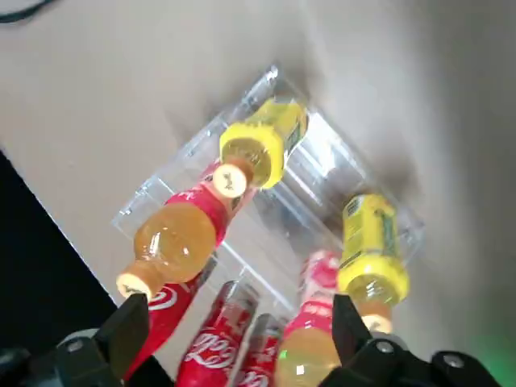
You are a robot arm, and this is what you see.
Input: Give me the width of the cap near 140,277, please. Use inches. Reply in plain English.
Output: Approximately 1.3 in.
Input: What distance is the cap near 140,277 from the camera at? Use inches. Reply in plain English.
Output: Maybe 8.7 in.
